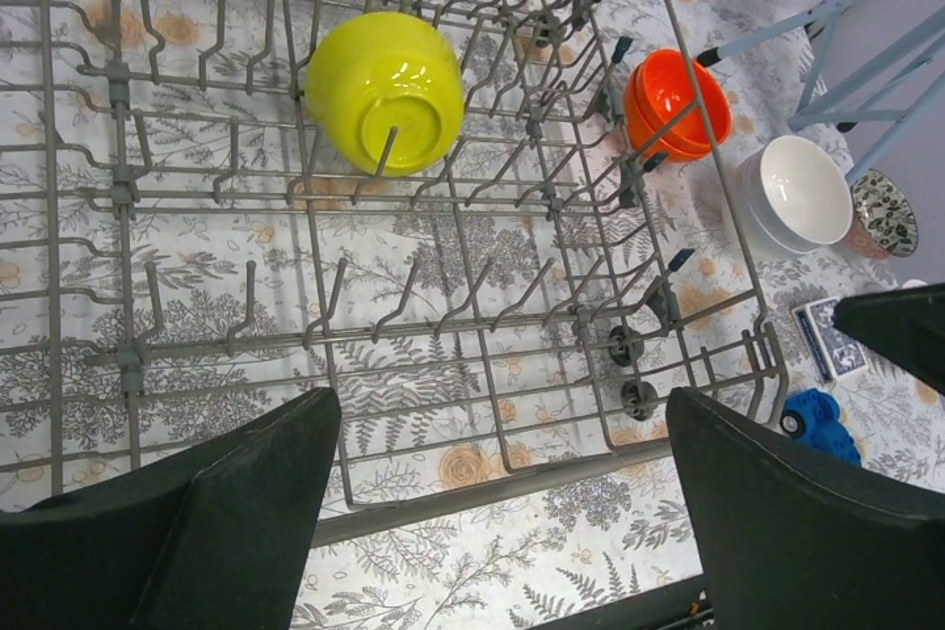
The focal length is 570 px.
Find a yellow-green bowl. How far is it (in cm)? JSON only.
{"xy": [382, 68], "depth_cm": 35.3}
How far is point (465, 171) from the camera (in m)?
0.50
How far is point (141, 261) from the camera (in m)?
0.36
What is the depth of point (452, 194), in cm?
45.6
